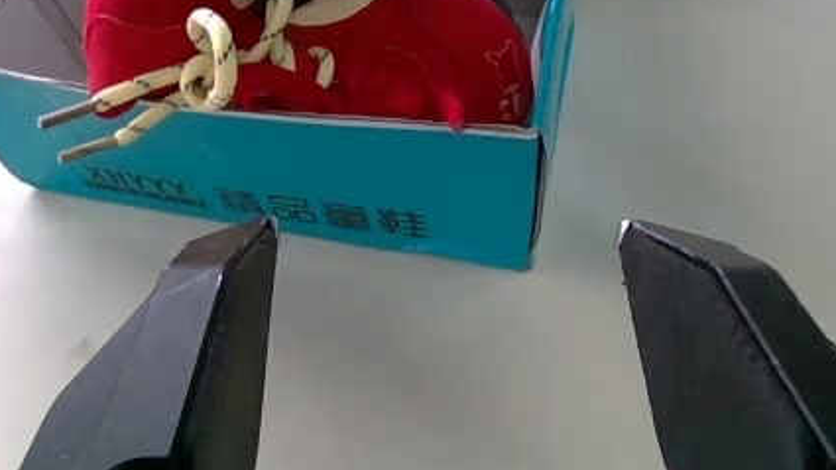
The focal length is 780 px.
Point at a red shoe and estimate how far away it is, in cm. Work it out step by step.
Location: (410, 38)
Opposite edges: (84, 34), (498, 3)
Size in pixels = sqrt((498 - 84)**2 + (34 - 3)**2) = 415 px
Physical size ~ 12.4 cm
Distance = focal length * physical size / size in pixels = 780 * 12.4 / 415 = 23.3 cm
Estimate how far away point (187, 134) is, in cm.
24.0
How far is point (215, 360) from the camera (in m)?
0.07
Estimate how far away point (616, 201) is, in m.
0.27
